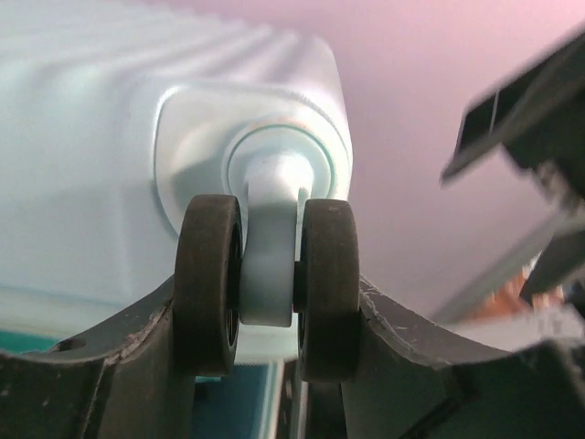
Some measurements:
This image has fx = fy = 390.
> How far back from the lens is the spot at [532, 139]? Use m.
0.251 metres
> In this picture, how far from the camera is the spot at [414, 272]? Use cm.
80.2 centimetres
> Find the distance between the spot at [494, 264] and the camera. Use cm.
77.7 centimetres
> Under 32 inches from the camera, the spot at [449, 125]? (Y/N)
Y
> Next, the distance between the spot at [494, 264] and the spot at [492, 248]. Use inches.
1.7 inches
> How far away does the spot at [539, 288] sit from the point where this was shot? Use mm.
220 millimetres
